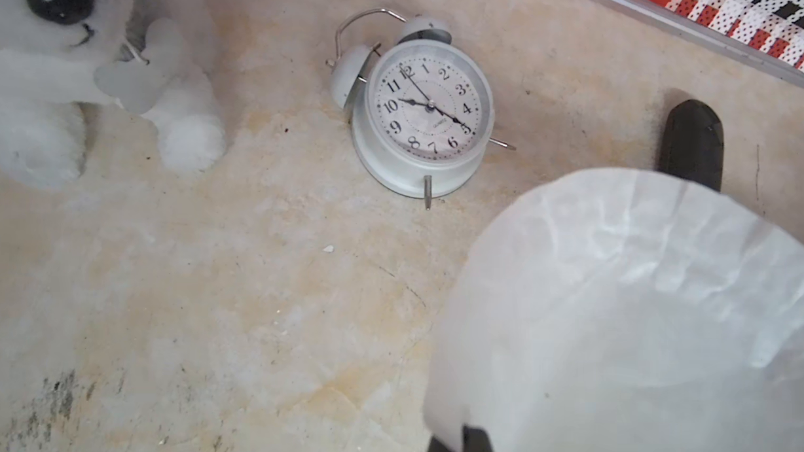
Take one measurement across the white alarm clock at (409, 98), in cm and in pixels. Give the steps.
Real size ≈ 11.2 cm
Opposite edges: (352, 136), (471, 59)
Size in pixels = √((471 − 352)² + (136 − 59)²) = 142 px
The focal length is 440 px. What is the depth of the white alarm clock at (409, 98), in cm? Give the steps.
Depth = focal length × real size ÷ size in pixels = 440 × 11.2 ÷ 142 = 34.7 cm
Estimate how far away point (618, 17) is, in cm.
49.1
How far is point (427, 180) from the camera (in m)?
0.34
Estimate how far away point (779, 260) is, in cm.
12.7
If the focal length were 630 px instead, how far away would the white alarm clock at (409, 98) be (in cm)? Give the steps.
Depth = focal length × real size ÷ size in pixels = 630 × 11.2 ÷ 142 = 49.7 cm
